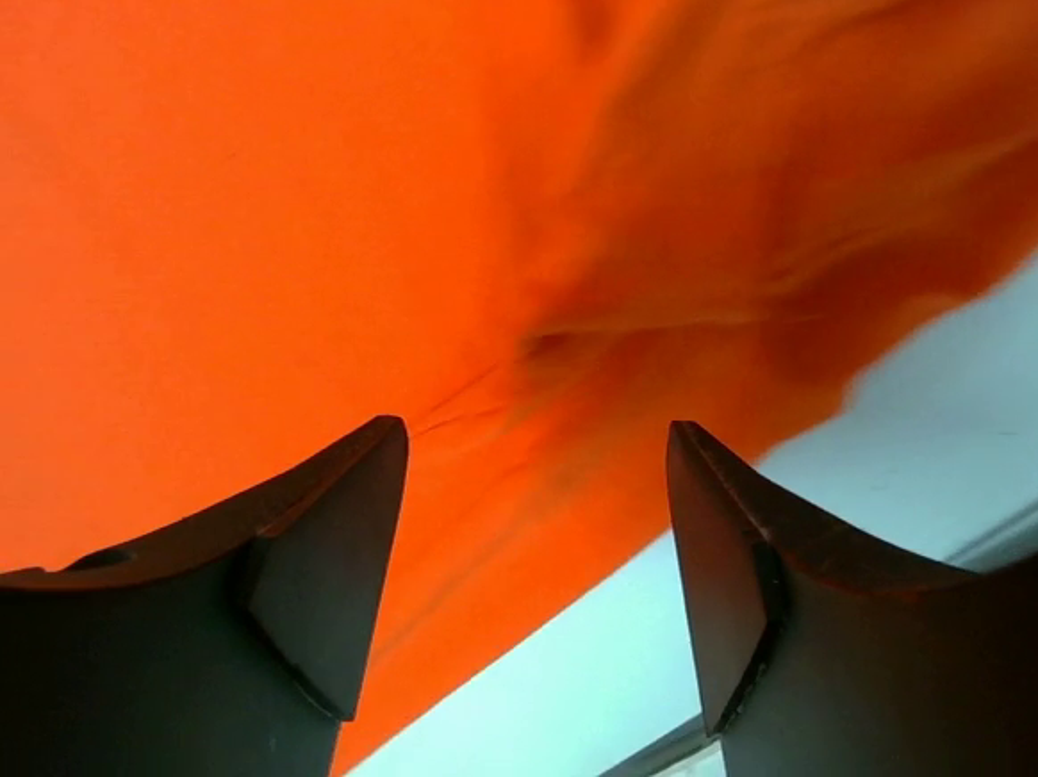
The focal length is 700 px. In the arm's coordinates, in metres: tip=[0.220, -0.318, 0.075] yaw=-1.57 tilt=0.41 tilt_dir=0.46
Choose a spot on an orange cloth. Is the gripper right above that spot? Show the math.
Orange cloth: pixel (544, 189)
Where the gripper would land: (576, 319)
Gap right in the image ≈ -0.008 m
Gap up in the image ≈ 0.037 m
Image right, in the arm's axes = (cos(yaw), sin(yaw)) = (cos(-1.57), sin(-1.57)) = (0.001, -1.000)
Image up, in the arm's axes = (-sin(yaw), cos(yaw)) = (1.000, 0.001)
Move = gap right × image right + gap up × image up = -0.008 × (0.001, -1.000) + 0.037 × (1.000, 0.001) = (0.037, 0.008) m
New position = tip + move = (0.220, -0.318) + (0.037, 0.008) = (0.257, -0.310) m
Distance to move = √(0.037² + 0.008²) = 0.038 m
Lined up (within 0.02 m)? 0.038 ≥ 0.02, so no
